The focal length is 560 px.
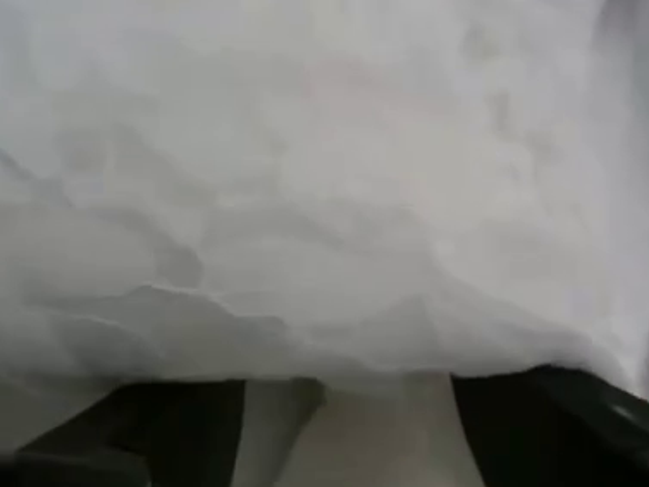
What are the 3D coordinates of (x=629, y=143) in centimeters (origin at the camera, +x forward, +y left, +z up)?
(35.5, -18.9, 6.2)

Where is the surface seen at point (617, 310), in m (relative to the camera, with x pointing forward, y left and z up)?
(0.287, -0.147, -0.034)

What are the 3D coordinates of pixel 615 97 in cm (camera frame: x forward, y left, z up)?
(35.2, -17.9, 9.0)

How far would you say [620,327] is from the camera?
288 millimetres

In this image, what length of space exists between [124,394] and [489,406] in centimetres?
5.5

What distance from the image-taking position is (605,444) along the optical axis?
61mm

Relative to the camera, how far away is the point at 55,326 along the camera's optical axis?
0.11 m

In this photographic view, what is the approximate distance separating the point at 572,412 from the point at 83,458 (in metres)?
0.06

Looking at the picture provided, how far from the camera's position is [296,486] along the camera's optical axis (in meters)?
0.14

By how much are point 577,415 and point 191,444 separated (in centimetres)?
4.7

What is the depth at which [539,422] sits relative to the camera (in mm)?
74

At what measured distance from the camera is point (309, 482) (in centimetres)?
14.7

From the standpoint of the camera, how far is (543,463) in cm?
7.4

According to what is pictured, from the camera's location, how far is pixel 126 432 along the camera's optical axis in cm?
6.1

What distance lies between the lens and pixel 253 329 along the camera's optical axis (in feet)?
0.44

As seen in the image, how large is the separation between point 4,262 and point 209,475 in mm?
59
